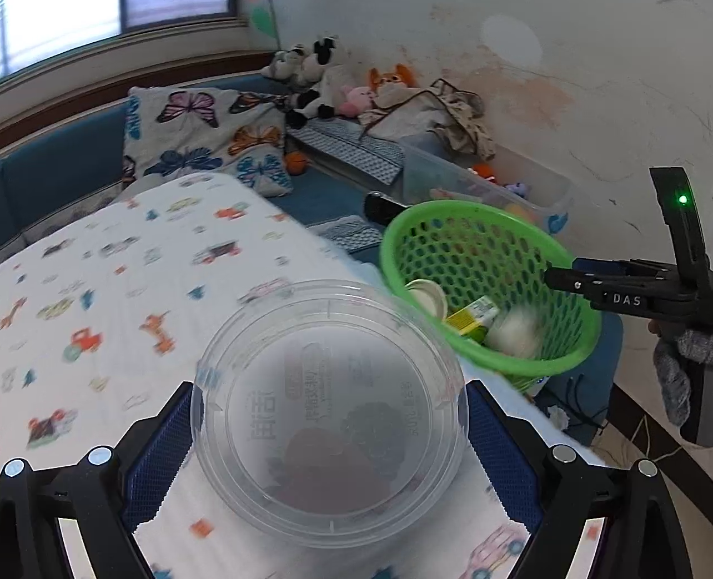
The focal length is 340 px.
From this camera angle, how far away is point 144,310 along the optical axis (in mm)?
275

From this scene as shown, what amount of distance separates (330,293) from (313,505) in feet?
0.291

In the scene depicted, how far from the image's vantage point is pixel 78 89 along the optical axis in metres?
0.983

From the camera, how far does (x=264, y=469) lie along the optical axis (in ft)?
0.358

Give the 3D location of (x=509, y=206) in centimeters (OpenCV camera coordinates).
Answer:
(33.8, -18.1, 68.3)

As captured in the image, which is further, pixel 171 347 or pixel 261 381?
pixel 171 347

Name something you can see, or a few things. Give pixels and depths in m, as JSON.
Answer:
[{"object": "white cloth", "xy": [108, 303], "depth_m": 0.275}, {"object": "tub", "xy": [330, 414], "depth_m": 0.123}]

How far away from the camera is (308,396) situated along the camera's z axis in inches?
4.99

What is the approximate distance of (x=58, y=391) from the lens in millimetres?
196

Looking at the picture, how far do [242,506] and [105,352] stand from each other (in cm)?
22.2

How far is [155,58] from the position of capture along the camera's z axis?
124.9 cm

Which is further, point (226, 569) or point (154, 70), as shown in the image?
point (154, 70)

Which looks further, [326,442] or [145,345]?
[145,345]

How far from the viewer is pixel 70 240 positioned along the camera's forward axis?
344 millimetres

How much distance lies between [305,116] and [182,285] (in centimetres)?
107.4

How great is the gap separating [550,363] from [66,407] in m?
0.408

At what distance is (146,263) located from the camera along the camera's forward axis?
323 mm

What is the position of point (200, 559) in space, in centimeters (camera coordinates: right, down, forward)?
(-8.8, 16.0, 13.8)
